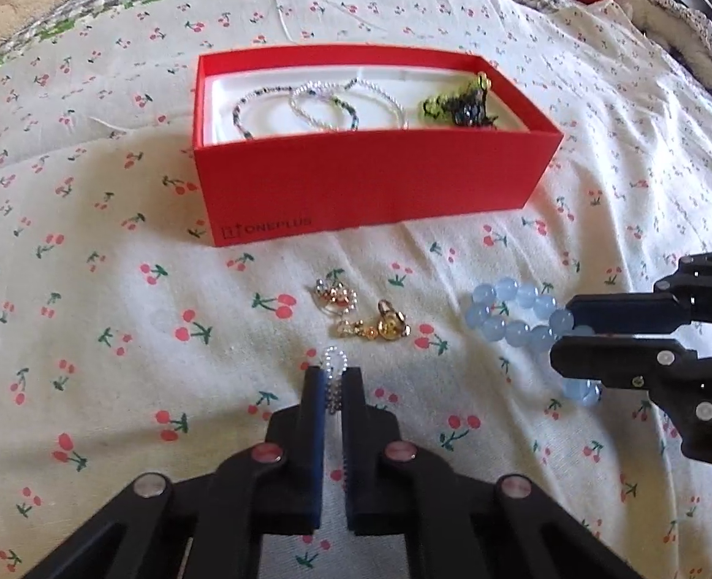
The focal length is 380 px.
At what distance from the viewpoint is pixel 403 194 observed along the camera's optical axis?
171 millimetres

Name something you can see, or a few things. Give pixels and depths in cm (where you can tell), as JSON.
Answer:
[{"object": "red box", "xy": [371, 192], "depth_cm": 16.5}, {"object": "bedspread", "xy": [40, 327], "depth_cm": 12.4}, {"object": "pale blue bead bracelet", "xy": [519, 316]}]

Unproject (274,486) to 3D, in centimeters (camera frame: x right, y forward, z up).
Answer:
(-1.7, 7.2, -4.2)

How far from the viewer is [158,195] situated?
0.166 m

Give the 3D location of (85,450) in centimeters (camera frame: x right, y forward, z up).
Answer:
(-10.0, 10.4, -6.1)

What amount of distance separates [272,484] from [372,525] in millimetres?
23

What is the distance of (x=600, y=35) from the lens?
38.4 cm

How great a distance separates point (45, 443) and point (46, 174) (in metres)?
0.165

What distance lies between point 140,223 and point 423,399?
0.149 metres

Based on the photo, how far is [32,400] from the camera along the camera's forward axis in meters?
0.108

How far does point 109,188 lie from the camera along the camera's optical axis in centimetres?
16.4

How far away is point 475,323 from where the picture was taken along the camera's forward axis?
0.539ft

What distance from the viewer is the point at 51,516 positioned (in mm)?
88

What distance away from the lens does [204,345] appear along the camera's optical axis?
136mm

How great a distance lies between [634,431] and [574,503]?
0.164 feet

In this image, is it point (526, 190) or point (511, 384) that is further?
point (526, 190)

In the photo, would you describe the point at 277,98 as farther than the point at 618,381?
Yes

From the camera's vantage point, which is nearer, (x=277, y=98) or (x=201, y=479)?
(x=201, y=479)
